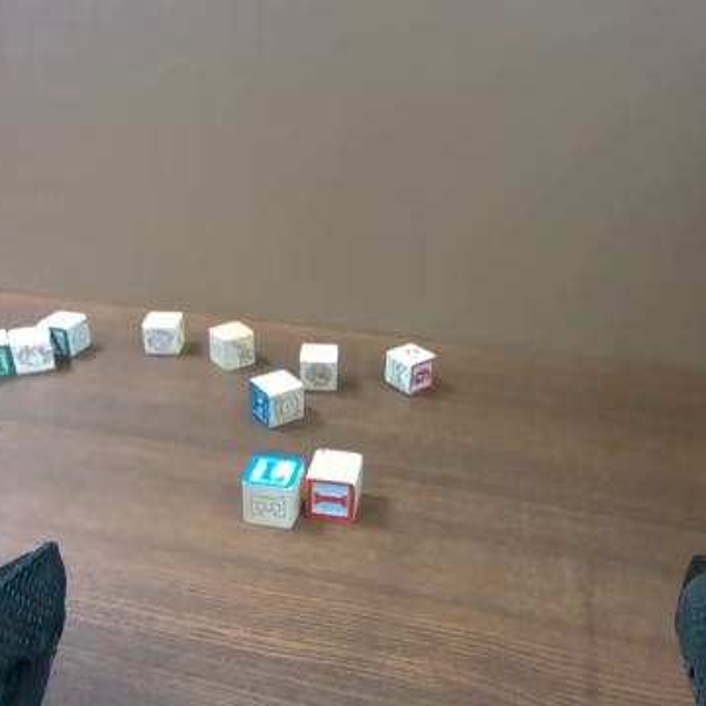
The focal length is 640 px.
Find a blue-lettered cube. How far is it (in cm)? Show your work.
Position in the image: (275, 391)
Edges: (276, 371), (276, 426)
Span in the image = 426 − 371 = 55 px
Physical span ≈ 4.1 cm
Distance = focal length × physical span / span in the image = 640 × 4.1 / 55 = 47.7 cm
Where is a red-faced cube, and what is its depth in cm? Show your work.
Position in the image: (332, 501)
Edges: (329, 518), (338, 452)
Span in the image = √((338 − 329)² + (518 − 452)²) = 67 px
Physical span ≈ 4.0 cm
Distance = focal length × physical span / span in the image = 640 × 4.0 / 67 = 38.2 cm
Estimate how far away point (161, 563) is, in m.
0.35
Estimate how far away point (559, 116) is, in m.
0.53
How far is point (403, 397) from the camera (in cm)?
53.0
